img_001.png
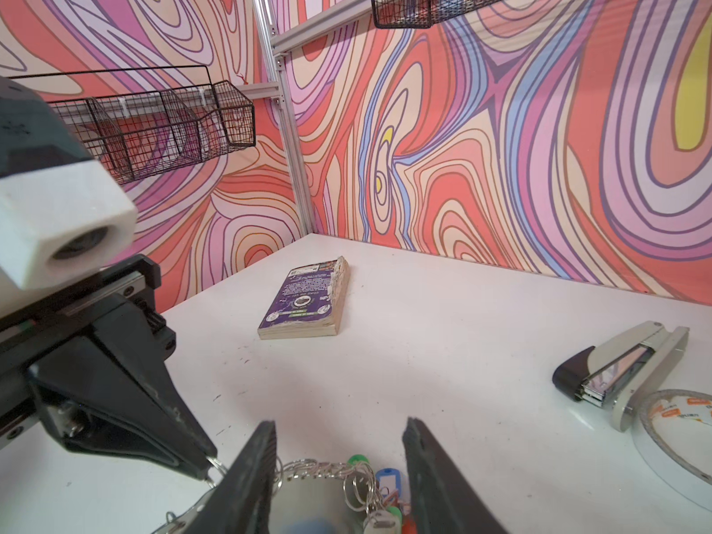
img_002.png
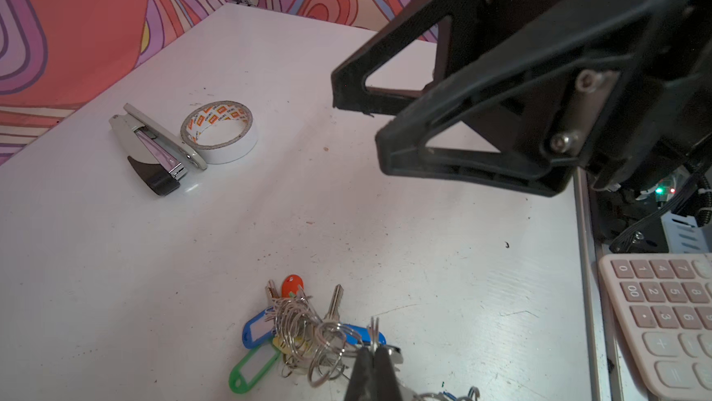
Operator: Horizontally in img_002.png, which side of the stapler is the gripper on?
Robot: right
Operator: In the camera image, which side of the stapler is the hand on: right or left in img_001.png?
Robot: left
